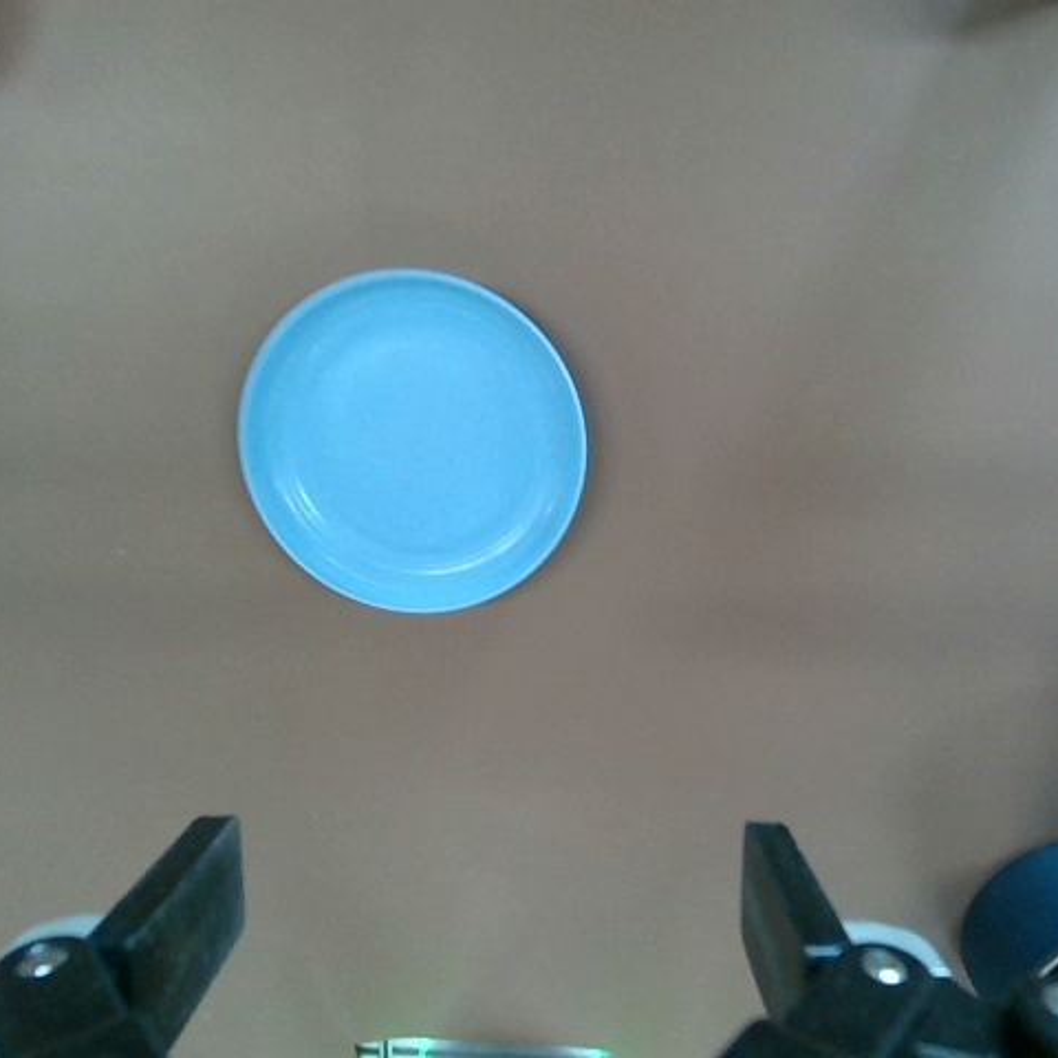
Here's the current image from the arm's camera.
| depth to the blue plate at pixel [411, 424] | 50 cm |
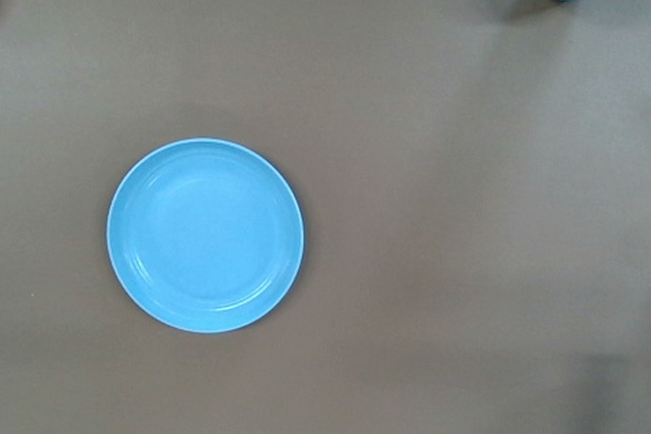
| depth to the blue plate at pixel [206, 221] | 56 cm |
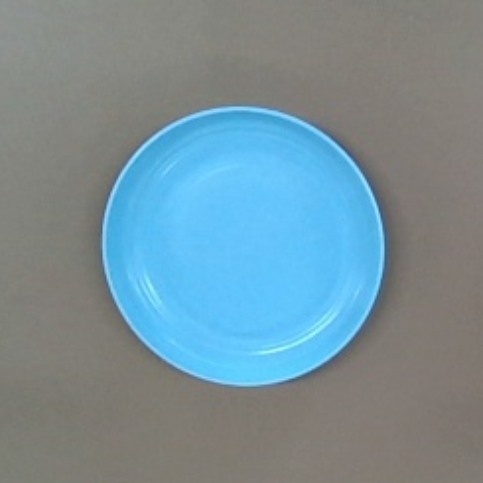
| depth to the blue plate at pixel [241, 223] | 55 cm |
